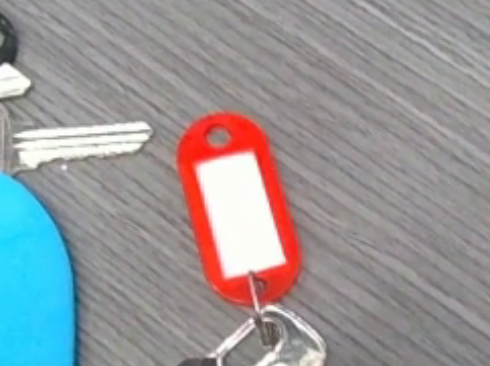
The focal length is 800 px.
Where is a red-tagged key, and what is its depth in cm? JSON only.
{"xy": [246, 237], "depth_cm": 17.9}
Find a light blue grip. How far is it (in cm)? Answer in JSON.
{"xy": [7, 318], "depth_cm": 17.0}
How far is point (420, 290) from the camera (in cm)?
17.9
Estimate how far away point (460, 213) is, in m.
0.185
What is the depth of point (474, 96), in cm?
19.4
